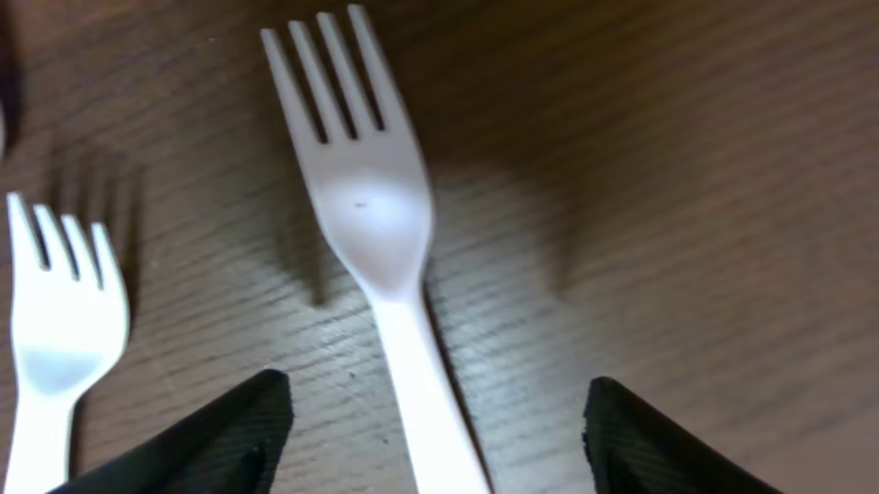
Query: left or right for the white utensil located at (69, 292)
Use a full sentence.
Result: In the photo, the white utensil located at (69, 292) is found to the left of the gripper.
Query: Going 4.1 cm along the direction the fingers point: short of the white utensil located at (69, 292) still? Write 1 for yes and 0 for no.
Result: 0
